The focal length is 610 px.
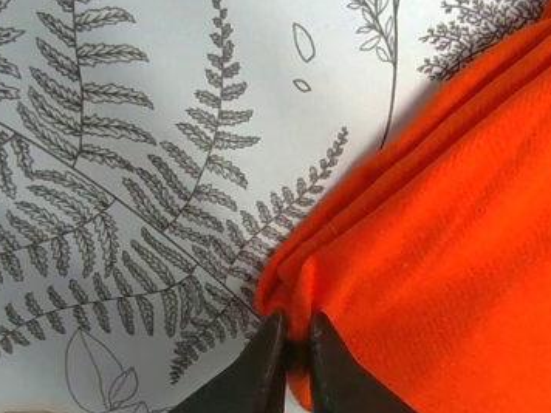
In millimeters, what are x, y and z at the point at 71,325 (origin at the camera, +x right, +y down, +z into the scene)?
(-49, 29, 146)

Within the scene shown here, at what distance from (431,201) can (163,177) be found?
6.1cm

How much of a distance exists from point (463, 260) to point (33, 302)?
0.335ft

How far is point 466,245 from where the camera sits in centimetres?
14.3

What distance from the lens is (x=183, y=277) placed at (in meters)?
0.148

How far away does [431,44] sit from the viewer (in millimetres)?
143

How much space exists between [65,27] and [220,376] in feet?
0.249

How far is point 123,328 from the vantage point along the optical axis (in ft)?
0.490

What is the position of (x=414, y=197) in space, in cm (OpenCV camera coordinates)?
(3.2, -0.2, 13.7)

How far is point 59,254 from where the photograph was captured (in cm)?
14.0

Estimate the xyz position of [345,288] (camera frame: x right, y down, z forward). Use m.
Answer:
(0.017, 0.020, 0.144)

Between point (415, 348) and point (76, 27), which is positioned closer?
point (76, 27)

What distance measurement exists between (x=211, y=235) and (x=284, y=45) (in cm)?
4.7

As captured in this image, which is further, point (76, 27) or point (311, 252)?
point (311, 252)

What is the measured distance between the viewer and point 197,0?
129mm

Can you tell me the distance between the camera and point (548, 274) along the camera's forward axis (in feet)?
0.477

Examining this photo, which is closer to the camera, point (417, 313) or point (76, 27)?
point (76, 27)

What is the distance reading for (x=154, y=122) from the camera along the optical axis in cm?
13.5

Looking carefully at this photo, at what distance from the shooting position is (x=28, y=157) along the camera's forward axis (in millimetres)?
132

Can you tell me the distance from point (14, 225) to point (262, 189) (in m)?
0.056
